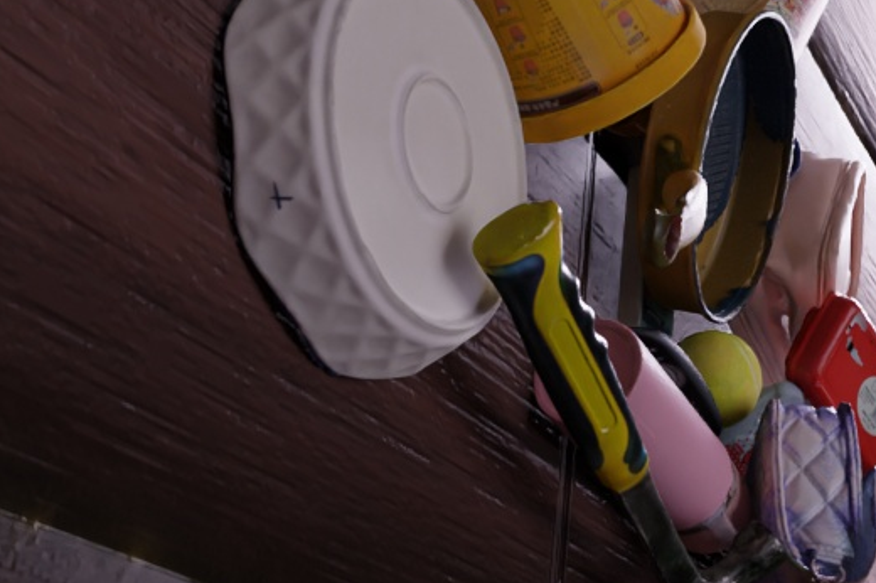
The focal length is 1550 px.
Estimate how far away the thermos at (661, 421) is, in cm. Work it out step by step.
Opposite edges: (607, 318), (723, 550)
Actual size across the line of sight ≈ 15.1 cm
Apparent size = √((723 - 607)² + (550 - 318)²) = 259 px
Distance from the camera = focal length × actual size / apparent size = 1550 × 15.1 / 259 = 90.4 cm
